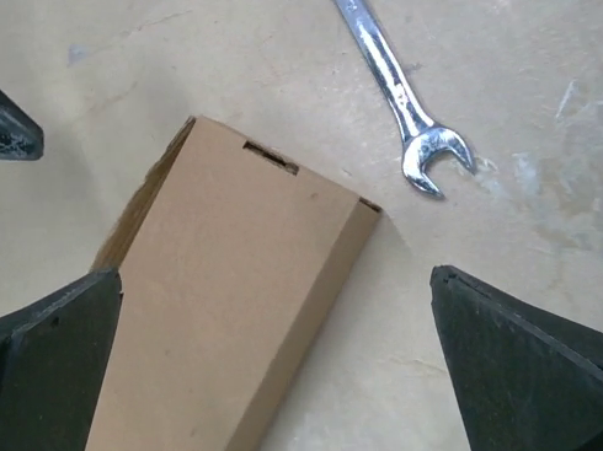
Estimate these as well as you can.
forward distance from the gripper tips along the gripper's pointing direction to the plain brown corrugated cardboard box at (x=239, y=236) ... 5.9 cm
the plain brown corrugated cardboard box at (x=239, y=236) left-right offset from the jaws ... left 1.7 cm
